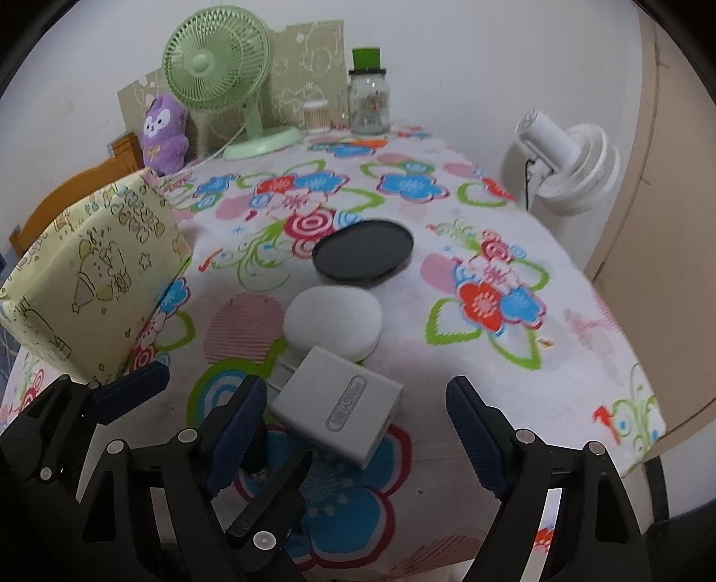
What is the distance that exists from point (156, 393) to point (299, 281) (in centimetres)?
12.1

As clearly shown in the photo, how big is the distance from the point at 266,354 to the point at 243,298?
5.2 cm

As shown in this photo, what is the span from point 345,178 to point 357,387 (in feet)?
0.899

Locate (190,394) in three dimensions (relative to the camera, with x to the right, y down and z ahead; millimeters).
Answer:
(-96, 51, 134)

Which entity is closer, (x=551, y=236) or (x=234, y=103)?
(x=551, y=236)

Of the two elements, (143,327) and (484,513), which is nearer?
(484,513)

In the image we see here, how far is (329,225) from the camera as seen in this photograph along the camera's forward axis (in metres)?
0.235

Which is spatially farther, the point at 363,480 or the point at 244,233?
the point at 244,233

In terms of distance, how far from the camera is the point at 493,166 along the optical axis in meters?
0.647

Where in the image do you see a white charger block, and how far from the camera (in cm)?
[338, 410], 10.3 cm

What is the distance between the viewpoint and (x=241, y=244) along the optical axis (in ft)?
0.747

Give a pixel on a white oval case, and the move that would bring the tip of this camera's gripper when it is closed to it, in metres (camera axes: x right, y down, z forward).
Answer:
[334,323], offset (-0.012, -0.028, 0.013)

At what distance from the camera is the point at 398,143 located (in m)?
0.410

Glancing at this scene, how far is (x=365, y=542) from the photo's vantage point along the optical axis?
84 mm

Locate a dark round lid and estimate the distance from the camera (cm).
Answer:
(363, 256), 17.9 cm

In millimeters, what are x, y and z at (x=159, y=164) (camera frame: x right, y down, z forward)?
(-439, -317, 438)

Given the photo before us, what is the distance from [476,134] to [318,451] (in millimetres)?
776

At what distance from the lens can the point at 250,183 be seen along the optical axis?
1.080 ft

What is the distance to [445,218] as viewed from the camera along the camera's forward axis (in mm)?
235

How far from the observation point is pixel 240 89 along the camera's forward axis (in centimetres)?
31.6
